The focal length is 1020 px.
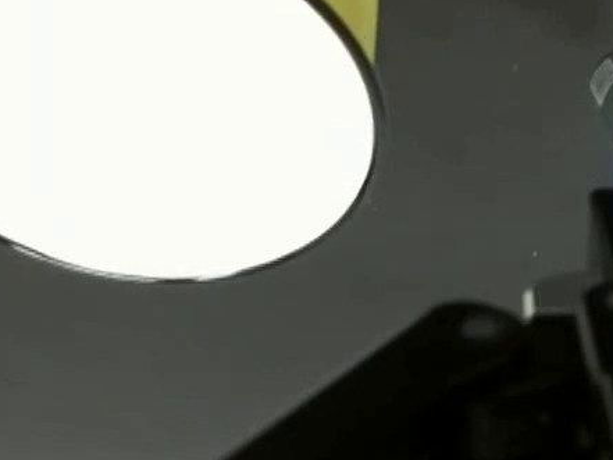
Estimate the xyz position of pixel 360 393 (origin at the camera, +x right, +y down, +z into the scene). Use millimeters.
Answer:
(6, 17, 110)

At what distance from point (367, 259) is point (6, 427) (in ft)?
0.632

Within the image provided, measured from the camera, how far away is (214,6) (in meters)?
0.175

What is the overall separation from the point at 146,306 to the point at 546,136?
0.167 m

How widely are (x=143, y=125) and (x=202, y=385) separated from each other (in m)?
0.253

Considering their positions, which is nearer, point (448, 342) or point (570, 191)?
point (448, 342)

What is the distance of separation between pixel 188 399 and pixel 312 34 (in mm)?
292

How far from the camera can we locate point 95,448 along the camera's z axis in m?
0.482

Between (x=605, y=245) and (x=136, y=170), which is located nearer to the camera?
(x=605, y=245)

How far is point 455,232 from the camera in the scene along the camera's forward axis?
0.350 m

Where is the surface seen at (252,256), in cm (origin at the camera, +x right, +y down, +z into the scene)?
(-1.1, 0.5, 22.4)

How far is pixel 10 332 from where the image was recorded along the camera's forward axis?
1.369ft

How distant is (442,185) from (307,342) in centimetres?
10.5

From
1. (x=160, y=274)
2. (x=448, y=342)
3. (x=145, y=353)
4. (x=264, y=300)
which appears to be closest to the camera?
(x=448, y=342)

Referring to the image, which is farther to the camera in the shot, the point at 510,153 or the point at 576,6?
the point at 510,153

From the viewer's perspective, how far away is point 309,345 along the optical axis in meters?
0.410

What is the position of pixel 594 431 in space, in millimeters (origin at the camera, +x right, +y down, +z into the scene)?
(31, 22, 109)

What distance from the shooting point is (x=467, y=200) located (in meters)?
0.337

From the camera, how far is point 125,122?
0.646 ft

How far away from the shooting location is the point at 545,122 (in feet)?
1.006

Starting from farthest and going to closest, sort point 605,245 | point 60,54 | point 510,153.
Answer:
point 510,153
point 60,54
point 605,245

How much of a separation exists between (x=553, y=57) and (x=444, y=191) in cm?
6.6

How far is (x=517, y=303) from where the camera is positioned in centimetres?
37.9
